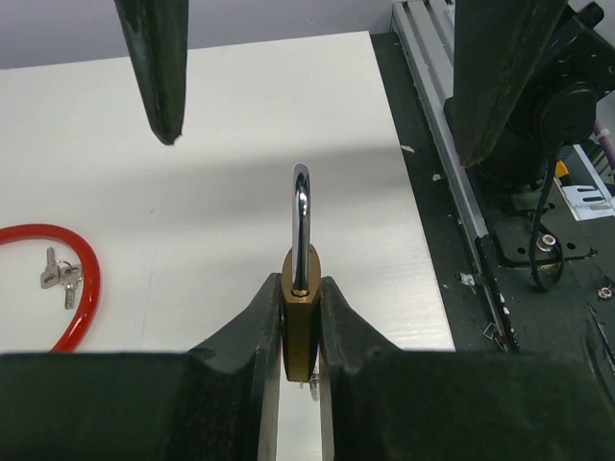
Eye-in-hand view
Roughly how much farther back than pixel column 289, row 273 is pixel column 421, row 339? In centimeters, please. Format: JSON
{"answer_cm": 16.3}
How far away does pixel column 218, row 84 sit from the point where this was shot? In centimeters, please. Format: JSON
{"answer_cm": 45.0}
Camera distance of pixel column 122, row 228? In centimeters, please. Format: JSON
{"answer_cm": 34.8}
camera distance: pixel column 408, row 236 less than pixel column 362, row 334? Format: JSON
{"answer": false}
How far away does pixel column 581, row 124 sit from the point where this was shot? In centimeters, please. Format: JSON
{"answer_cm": 25.1}
